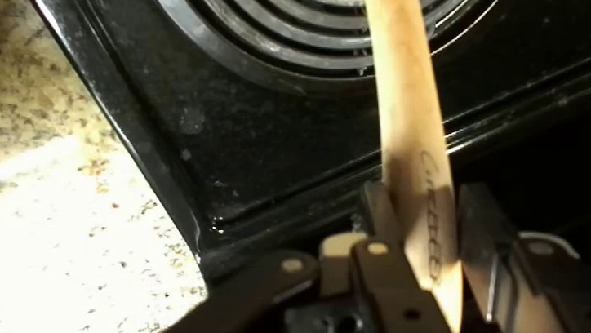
What distance is there between pixel (108,331) and pixel (219,299)?
[a] 70.4 centimetres
[b] 23.6 centimetres
[c] 40.8 centimetres
[c]
Pixel (194,107) vs pixel (439,212), which is nearer the lens?
[a] pixel (194,107)
[b] pixel (439,212)
[b]
From where the camera is, is pixel (21,135) the more distant one compared to pixel (133,272)?
[a] No
[b] Yes
[a]
What depth would a depth sensor at the camera report for pixel (219,299)?
[a] 20.6 centimetres
[b] 11.0 centimetres
[b]
Say how far pixel (474,84) is from pixel (439,212).
[a] 13.3 centimetres
[b] 23.3 centimetres
[b]
